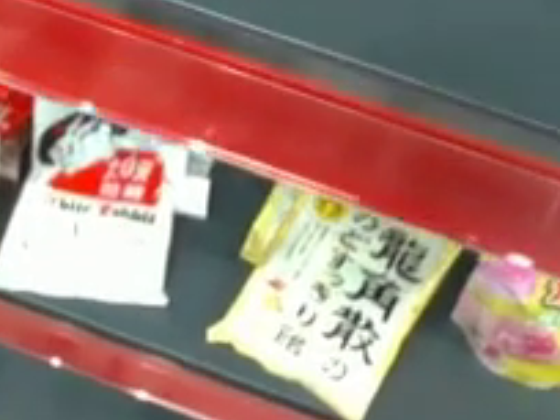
Prompt: 10 cm — is the point at column 454, row 23 closer than that to the camera?
Response: no

Prompt: Say whether the point at column 284, row 259 is located less than 100 cm from the camera that shot this.
Response: yes

Prompt: How far is the point at column 303, row 102 from where the picture was taken in cm? Leave out the unit.
Response: 30.2

Prompt: the camera and the point at column 522, row 45 more than 50 cm apart?
Response: no

Prompt: quick check: the point at column 210, row 410 or the point at column 429, row 108 closer to cam?
Response: point at column 429, row 108

Prompt: Depth to the point at column 495, row 226, please. In cm, please. Leave out the unit.
Response: 31.1

